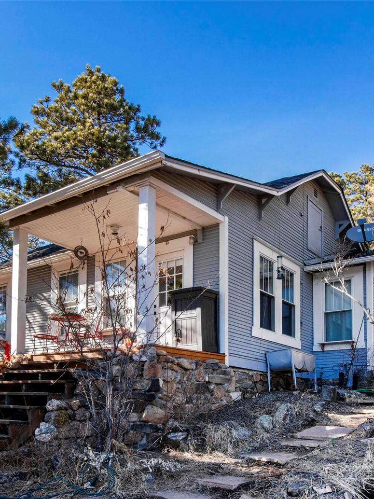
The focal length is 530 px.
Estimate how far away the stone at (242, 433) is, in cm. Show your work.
Edge pixels: (230, 428), (250, 436)
True span ≈ 25.4 cm
Span in pixels = √((250 - 230)² + (436 - 428)²) = 22 px
Depth = focal length × true span / span in pixels = 530 × 25.4 / 22 = 611.9 cm
